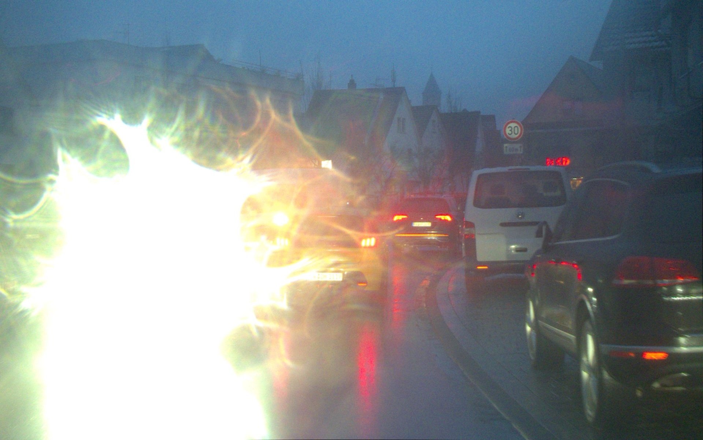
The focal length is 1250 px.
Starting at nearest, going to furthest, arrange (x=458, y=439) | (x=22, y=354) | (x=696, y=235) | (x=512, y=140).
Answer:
(x=696, y=235)
(x=458, y=439)
(x=22, y=354)
(x=512, y=140)

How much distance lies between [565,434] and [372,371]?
363 inches

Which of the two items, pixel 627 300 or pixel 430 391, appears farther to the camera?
pixel 430 391

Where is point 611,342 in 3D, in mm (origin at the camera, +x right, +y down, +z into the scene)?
(1683, 808, 8059)

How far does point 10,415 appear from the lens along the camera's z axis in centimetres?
903

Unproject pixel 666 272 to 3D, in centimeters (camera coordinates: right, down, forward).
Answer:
(185, 33, 731)

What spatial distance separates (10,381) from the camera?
10788 millimetres

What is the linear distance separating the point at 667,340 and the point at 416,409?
254cm

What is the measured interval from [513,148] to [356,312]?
61.7ft

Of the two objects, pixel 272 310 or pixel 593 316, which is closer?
pixel 593 316

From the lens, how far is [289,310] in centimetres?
1758

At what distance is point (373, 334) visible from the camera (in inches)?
693

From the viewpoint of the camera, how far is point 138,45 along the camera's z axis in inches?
2747

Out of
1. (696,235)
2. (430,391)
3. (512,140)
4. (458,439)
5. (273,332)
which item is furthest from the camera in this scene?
(512,140)

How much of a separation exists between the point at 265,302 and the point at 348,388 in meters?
1.64

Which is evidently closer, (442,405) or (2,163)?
(442,405)

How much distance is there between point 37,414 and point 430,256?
25.2 m

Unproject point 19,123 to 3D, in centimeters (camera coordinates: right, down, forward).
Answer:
(-1572, -438, 5987)

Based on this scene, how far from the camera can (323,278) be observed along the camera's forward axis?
1748cm

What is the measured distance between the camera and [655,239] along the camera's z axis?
744 cm

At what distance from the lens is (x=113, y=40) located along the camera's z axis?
68033mm

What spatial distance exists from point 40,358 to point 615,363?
6.56 meters

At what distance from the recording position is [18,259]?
1449 inches
